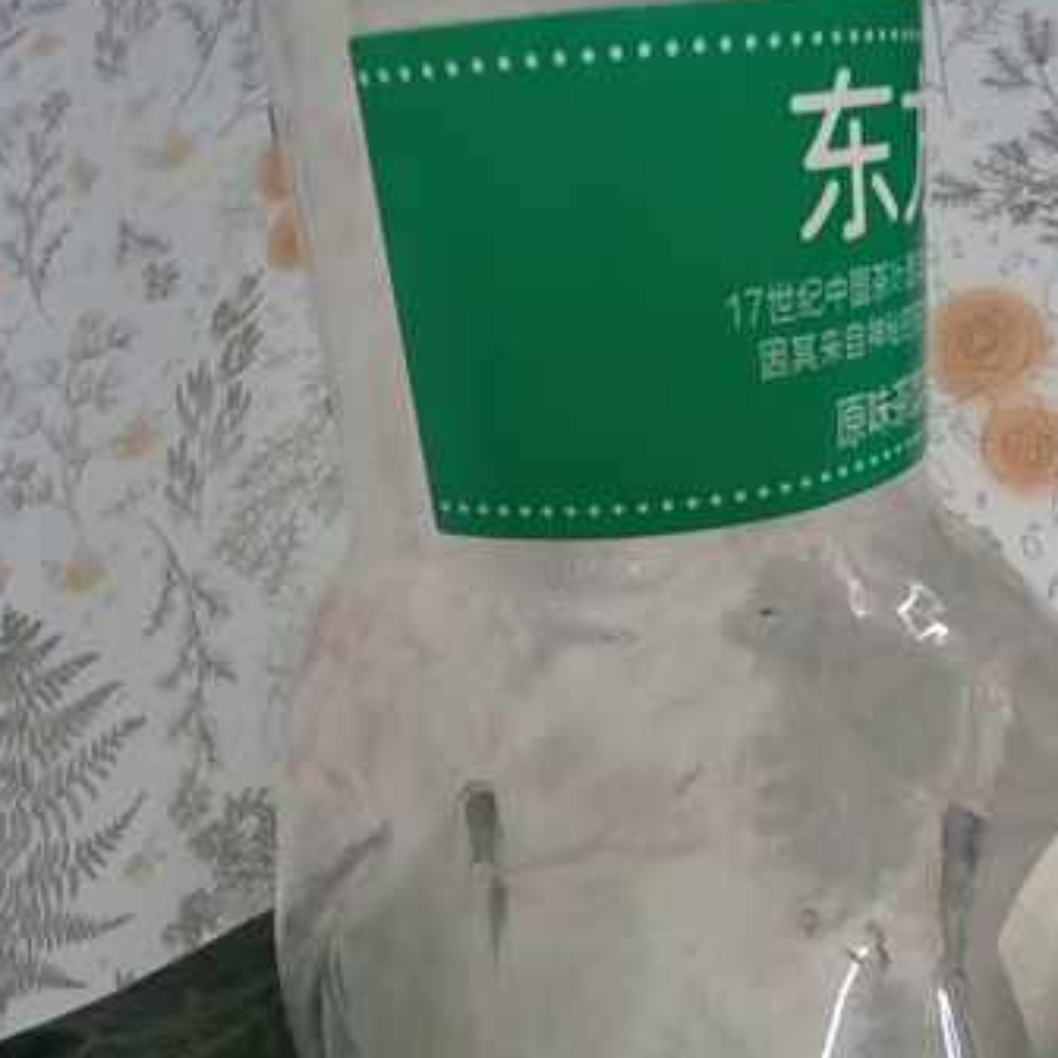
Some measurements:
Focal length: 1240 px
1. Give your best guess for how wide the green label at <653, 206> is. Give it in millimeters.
30 mm
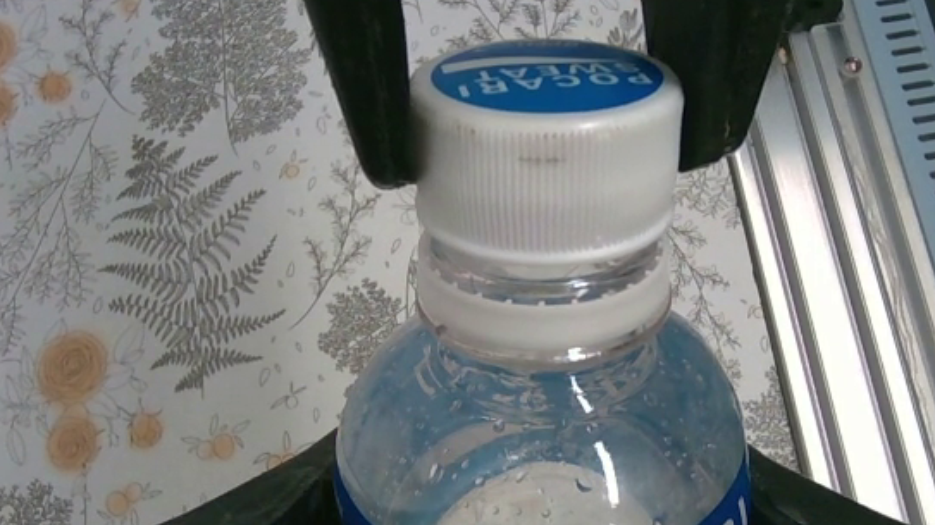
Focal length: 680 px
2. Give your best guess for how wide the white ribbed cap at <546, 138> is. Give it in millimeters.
26 mm
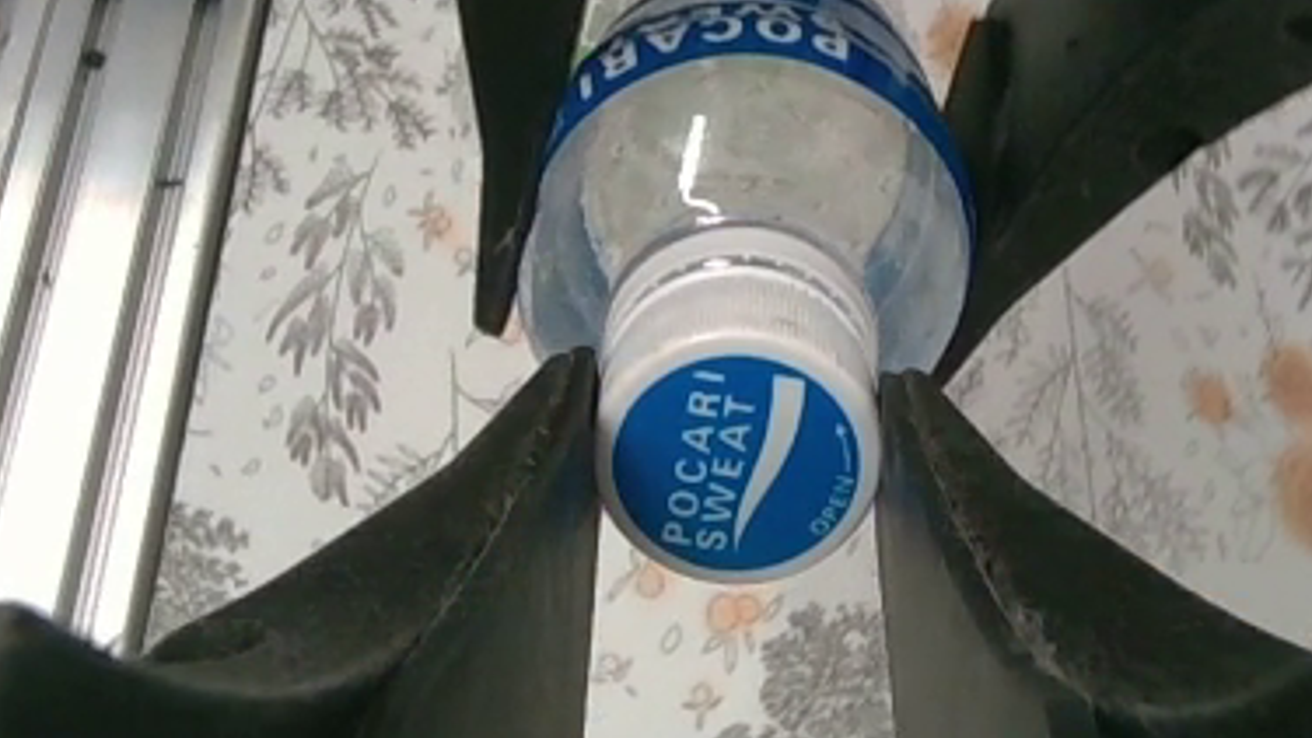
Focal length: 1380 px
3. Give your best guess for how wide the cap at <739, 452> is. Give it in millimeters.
27 mm
